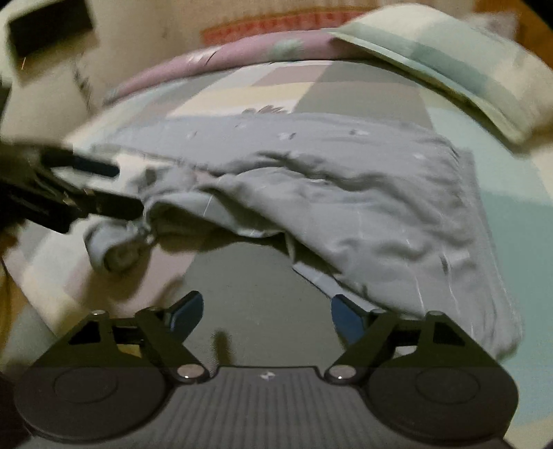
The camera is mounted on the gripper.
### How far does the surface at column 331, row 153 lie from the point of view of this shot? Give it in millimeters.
291 millimeters.

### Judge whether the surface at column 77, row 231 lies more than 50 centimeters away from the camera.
Nope.

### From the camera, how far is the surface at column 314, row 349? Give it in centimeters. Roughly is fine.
15 centimeters.

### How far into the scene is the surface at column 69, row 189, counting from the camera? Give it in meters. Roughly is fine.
0.12 meters.

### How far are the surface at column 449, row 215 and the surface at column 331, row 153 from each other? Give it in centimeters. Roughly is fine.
16 centimeters.

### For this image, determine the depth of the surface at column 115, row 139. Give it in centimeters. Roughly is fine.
56 centimeters.

